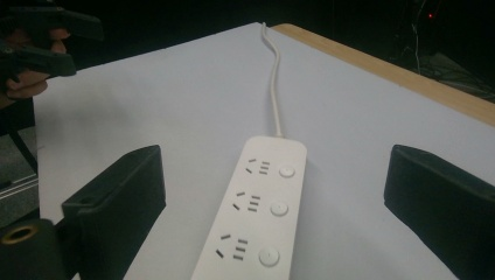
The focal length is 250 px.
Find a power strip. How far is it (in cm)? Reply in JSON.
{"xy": [246, 253], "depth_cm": 18.9}
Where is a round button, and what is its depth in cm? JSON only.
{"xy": [269, 253], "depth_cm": 18.7}
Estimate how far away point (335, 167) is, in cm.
28.8
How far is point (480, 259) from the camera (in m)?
0.063
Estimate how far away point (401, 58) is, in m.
1.749
